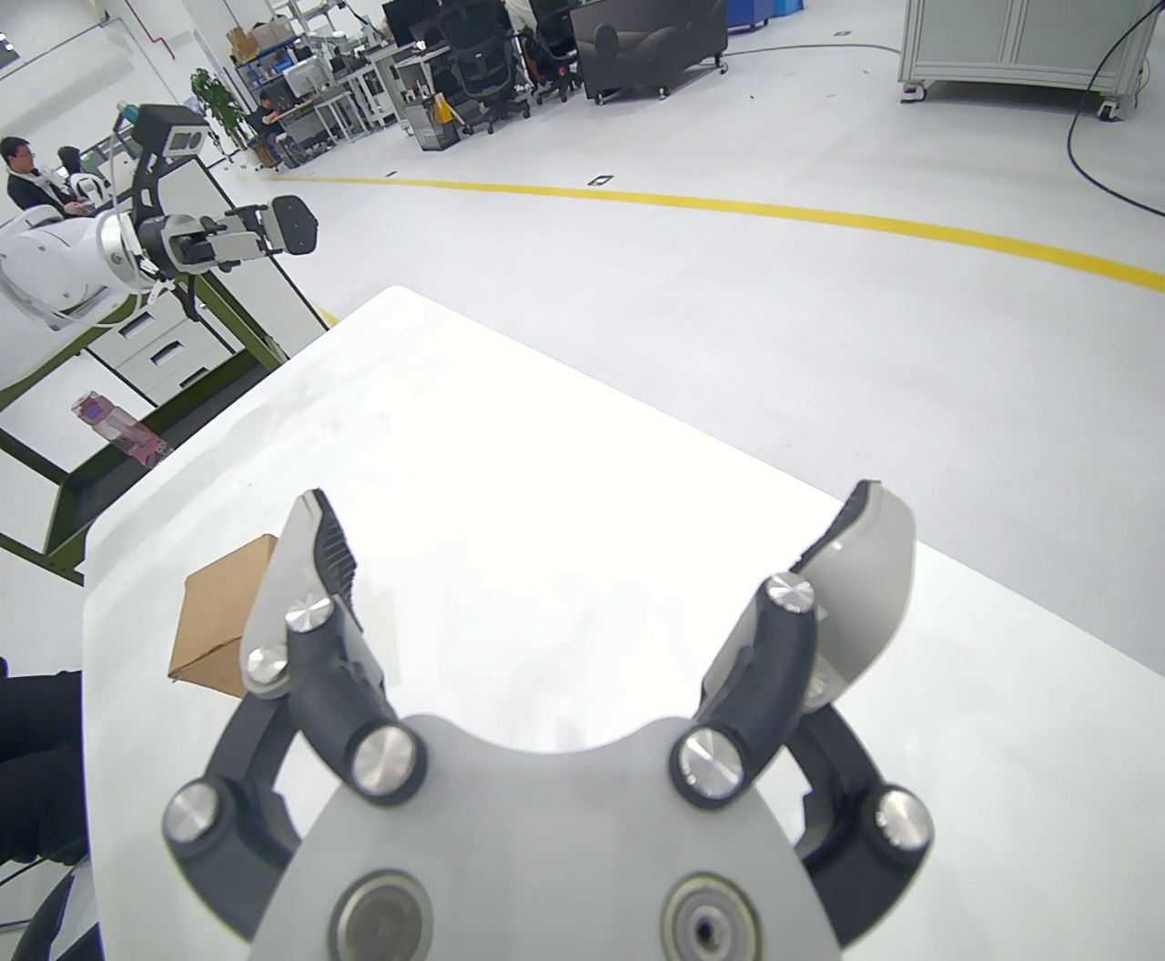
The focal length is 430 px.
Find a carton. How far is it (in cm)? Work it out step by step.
Position in the image: (219, 619)
Edge pixels: (203, 686), (233, 552)
Size in pixels = sqrt((233 - 203)**2 + (686 - 552)**2) = 137 px
True size ~ 9.5 cm
Distance from the camera = focal length * true size / size in pixels = 430 * 9.5 / 137 = 29.8 cm
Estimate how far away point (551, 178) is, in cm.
247.7
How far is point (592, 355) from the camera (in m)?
1.452
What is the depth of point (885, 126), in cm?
193.1
